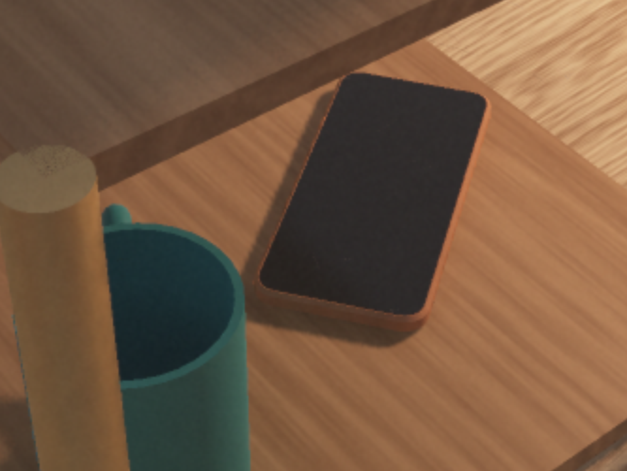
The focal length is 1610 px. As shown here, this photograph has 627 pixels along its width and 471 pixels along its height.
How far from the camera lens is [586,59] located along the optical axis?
0.746 metres

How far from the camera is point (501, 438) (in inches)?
22.49

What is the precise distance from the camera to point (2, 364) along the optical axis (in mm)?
597

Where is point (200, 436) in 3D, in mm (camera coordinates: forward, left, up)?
(501, 34, -61)

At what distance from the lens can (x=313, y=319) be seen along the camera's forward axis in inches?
24.12

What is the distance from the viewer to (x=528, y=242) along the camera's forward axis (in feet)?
2.109

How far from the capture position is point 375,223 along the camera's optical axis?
63.9 cm

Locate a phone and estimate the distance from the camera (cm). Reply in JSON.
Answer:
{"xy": [375, 202], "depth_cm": 64.7}

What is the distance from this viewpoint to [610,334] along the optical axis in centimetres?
60.7

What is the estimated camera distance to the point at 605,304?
61.8 cm
